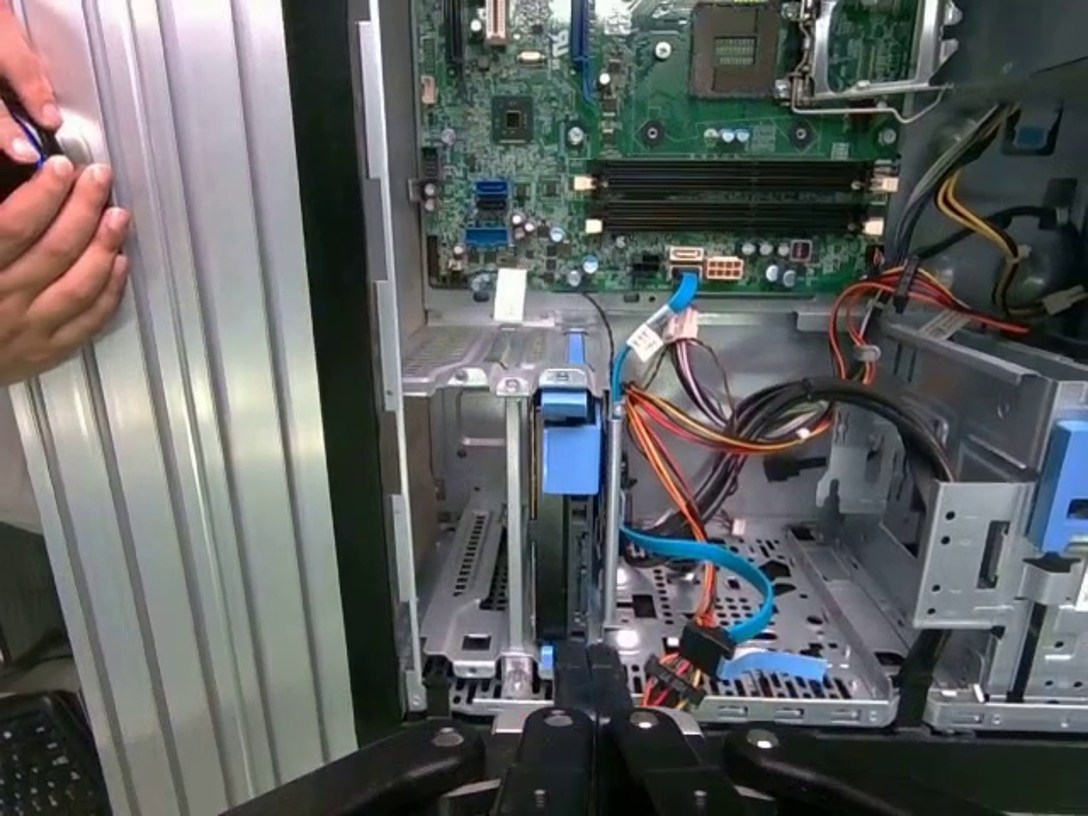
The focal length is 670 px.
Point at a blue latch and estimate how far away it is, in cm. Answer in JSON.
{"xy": [1059, 517], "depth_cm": 22.9}
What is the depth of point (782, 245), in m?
0.34
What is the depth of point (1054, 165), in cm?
34.5
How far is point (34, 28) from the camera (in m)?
0.35
